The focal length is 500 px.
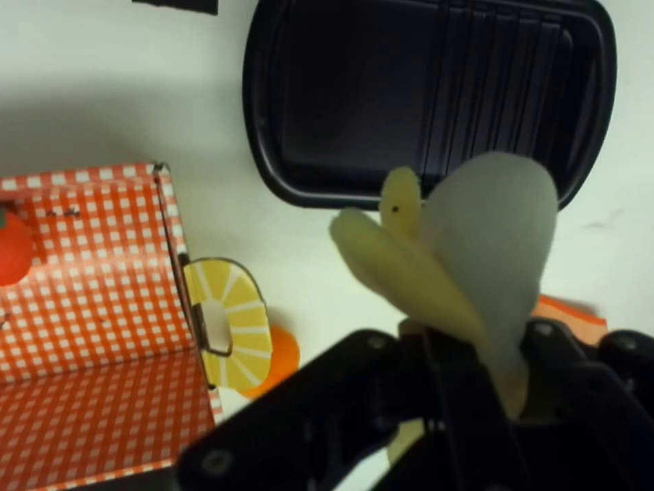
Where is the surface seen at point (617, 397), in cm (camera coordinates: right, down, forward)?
(5.5, 2.9, 9.0)

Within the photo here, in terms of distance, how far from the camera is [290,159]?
13.87 inches

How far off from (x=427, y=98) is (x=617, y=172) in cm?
17.6

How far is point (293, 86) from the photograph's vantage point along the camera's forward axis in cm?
33.6

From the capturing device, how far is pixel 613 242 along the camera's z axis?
0.412m

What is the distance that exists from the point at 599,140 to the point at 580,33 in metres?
0.076

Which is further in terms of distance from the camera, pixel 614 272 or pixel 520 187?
pixel 614 272

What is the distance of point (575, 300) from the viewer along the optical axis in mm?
427

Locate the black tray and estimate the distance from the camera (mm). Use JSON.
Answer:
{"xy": [353, 88], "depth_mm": 342}

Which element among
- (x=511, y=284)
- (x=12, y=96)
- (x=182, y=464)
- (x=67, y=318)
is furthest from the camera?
(x=67, y=318)

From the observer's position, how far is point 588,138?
1.139ft

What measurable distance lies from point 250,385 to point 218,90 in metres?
0.190

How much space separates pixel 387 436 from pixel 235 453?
1.86 inches

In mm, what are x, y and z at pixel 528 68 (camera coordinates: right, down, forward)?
(145, -128, 351)

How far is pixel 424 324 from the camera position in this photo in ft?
0.423

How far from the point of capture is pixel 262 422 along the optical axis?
96mm

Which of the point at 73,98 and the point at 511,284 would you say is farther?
the point at 73,98

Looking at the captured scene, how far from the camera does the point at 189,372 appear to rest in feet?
1.213
